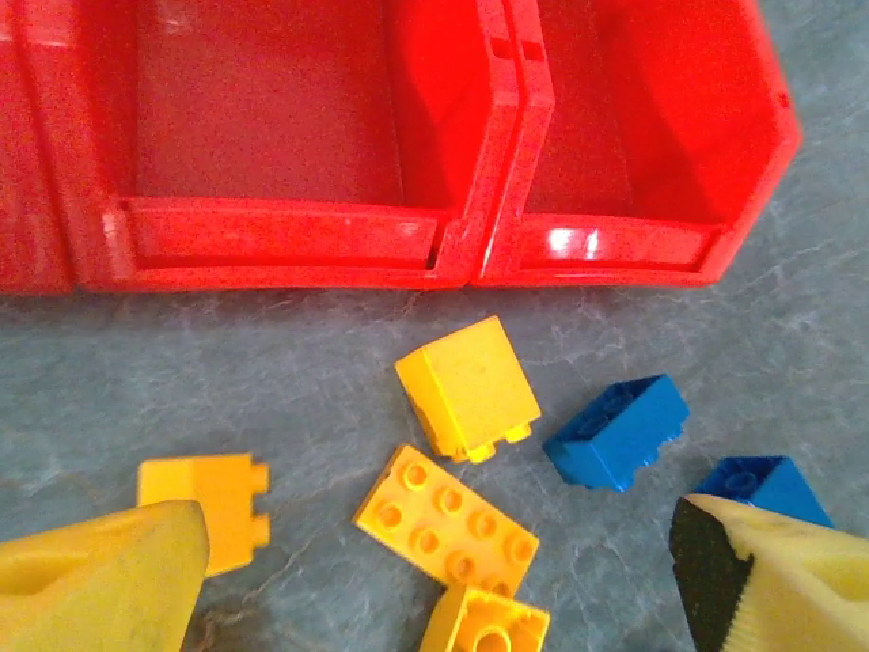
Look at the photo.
Carrying the hollow yellow plastic brick at (222, 482) to the yellow plastic toy brick at (466, 383) means a horizontal move to the right in the frame.
The vertical direction in the picture that takes the yellow plastic toy brick at (466, 383) to the hollow yellow plastic brick at (222, 482) is down.
